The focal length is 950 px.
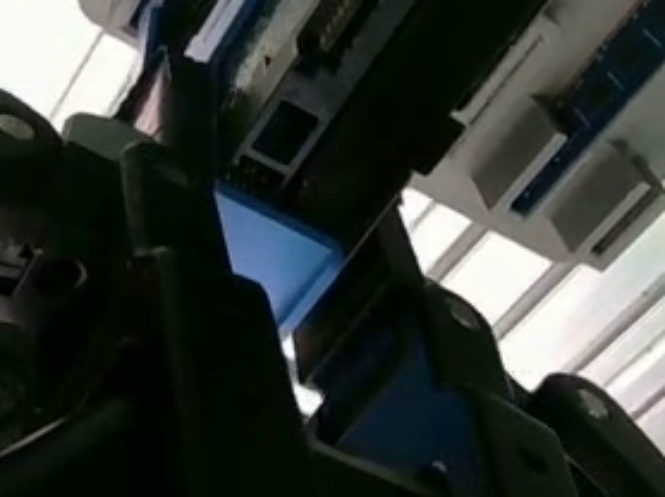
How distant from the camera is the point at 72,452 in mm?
76

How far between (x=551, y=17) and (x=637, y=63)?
3.0 centimetres

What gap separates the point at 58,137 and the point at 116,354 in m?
0.03

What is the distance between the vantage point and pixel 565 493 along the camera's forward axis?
0.314 feet

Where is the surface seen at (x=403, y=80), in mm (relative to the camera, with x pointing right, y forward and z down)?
(9, 120, -21)

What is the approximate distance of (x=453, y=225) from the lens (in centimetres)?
36.4

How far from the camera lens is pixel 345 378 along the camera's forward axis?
13.1 cm

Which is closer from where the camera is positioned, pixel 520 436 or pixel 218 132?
pixel 520 436

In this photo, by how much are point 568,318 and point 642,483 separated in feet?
0.94

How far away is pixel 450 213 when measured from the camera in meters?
0.36

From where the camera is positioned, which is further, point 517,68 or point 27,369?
point 517,68

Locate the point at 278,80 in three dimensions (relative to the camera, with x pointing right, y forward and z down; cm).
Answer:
(-0.7, 12.3, -2.2)

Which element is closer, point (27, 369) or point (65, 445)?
point (65, 445)

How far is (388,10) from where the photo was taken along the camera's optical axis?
11.7 centimetres

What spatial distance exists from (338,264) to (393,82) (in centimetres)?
2.4

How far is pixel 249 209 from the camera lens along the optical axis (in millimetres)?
120

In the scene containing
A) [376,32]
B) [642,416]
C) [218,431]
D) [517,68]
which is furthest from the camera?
[642,416]

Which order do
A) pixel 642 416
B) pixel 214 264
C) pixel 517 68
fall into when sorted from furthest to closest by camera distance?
1. pixel 642 416
2. pixel 517 68
3. pixel 214 264

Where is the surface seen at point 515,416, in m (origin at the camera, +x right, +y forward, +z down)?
(0.019, 0.104, 0.018)

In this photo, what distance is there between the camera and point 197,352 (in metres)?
0.08

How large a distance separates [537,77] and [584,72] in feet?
0.05

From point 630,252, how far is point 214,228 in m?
0.30

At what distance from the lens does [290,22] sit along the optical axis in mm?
128
